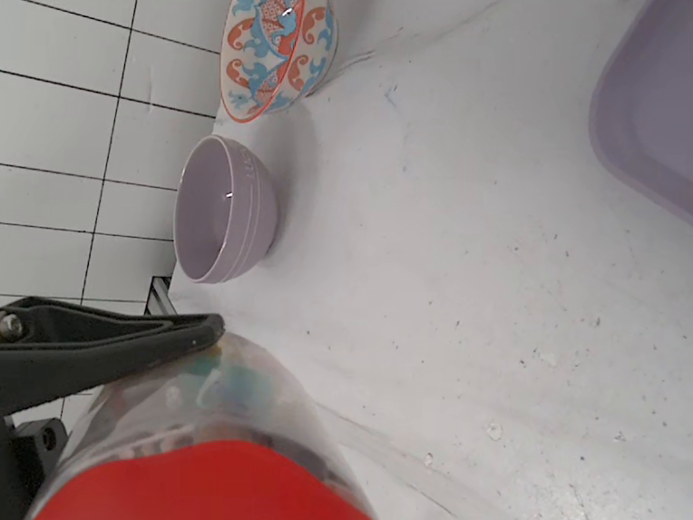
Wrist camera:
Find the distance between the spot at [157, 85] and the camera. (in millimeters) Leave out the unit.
649

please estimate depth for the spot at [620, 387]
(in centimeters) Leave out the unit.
30.5

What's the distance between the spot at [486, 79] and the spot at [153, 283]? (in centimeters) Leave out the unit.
48.4

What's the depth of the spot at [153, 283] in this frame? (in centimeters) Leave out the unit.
73.9

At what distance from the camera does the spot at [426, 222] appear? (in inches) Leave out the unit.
16.1

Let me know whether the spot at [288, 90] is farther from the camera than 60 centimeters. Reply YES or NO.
NO

